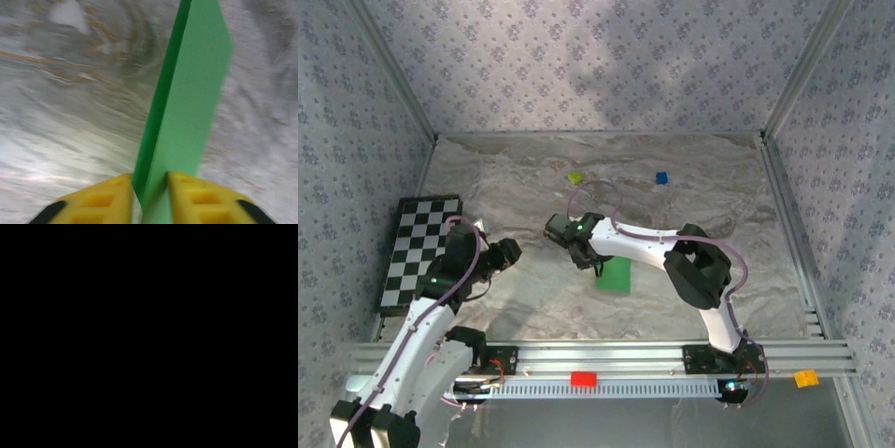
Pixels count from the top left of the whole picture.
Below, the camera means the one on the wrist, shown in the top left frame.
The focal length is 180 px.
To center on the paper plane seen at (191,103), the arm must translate right.
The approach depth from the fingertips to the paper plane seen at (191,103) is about 3 centimetres.
